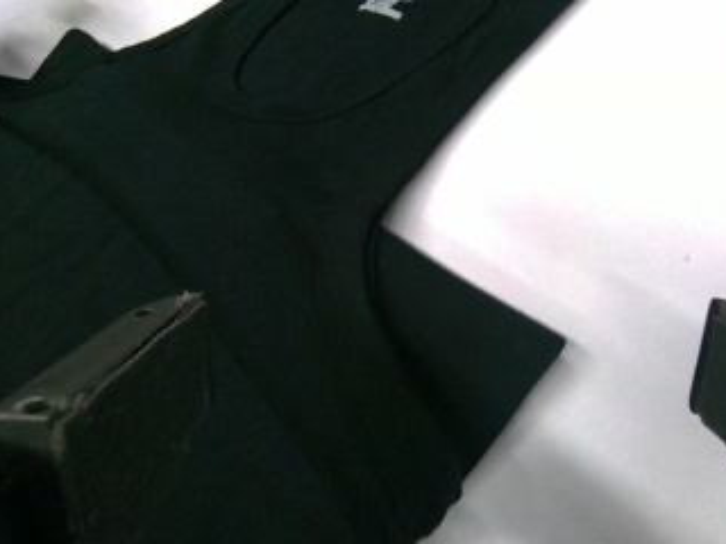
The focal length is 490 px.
how far away is the spot at pixel (715, 357) from the camera in this shot
[A] 5.0 cm [B] 8.0 cm
B
Estimate how far from the lens the spot at pixel (318, 397) is.
[A] 16.3 cm [B] 10.7 cm [C] 4.6 cm [D] 7.0 cm
A
Taking the spot at pixel (327, 486) as the reference, how far behind it is the spot at pixel (577, 41) in depth?
[A] 3.2 cm [B] 1.6 cm [C] 6.4 cm
C
Length of the straight line joining the spot at pixel (318, 397) and the spot at pixel (250, 327)?
[A] 1.1 cm [B] 3.9 cm [C] 1.7 cm [D] 2.6 cm
B
